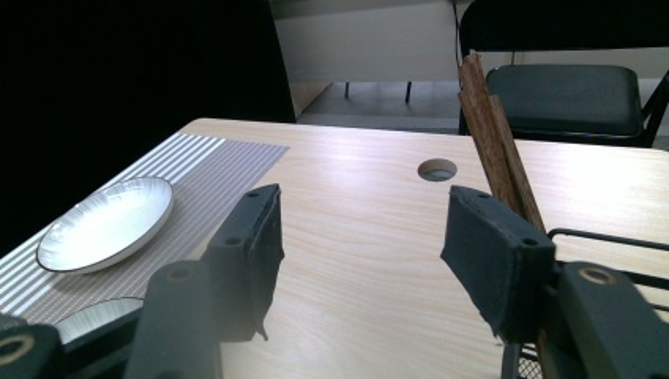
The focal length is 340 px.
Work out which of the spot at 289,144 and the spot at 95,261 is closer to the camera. The spot at 95,261.
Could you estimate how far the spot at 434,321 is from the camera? ~29.2 cm.
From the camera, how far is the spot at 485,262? ~7.8 cm.
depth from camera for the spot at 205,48 ~154.1 cm.
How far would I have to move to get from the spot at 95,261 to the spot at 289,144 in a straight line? ~31.9 cm.
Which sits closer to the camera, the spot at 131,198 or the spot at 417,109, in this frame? The spot at 131,198.
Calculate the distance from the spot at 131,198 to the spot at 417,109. ~163.2 cm.
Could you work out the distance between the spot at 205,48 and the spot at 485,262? ~171.4 cm.
